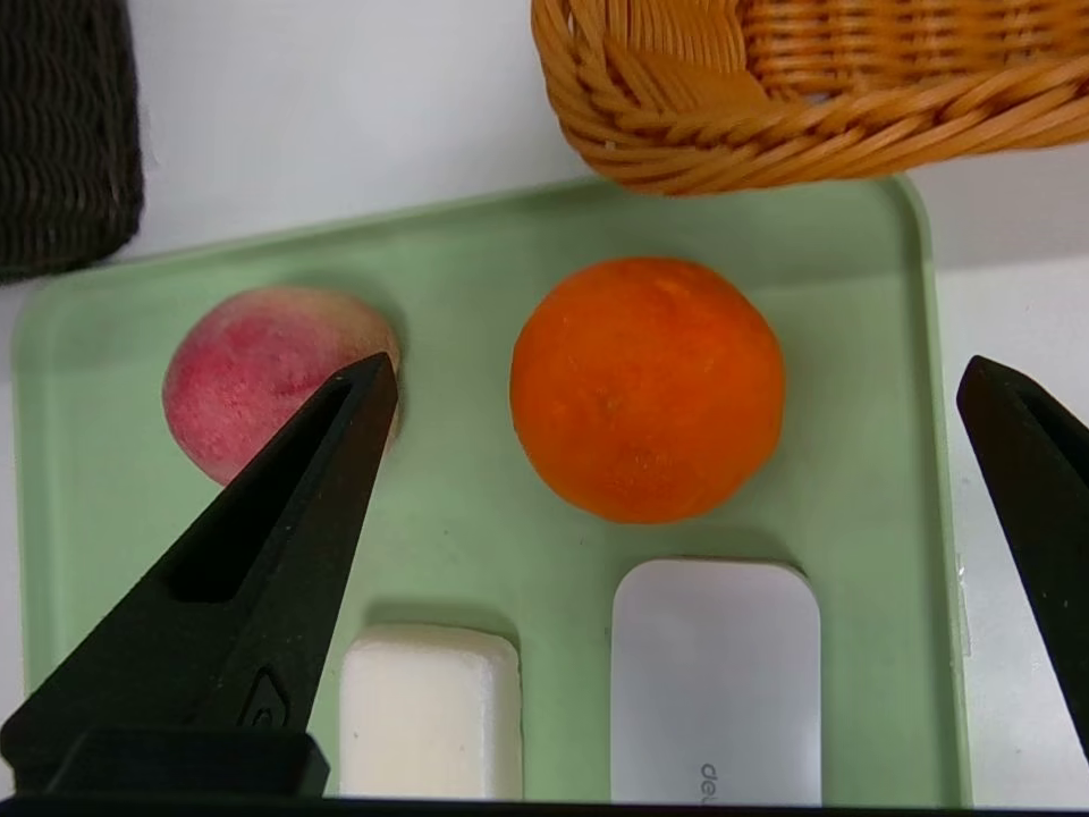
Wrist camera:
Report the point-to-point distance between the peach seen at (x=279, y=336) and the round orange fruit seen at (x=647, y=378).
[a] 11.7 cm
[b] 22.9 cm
[a] 11.7 cm
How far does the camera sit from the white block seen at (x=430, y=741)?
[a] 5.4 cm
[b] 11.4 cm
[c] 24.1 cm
[c] 24.1 cm
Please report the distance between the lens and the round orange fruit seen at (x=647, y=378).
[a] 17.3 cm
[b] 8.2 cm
[a] 17.3 cm
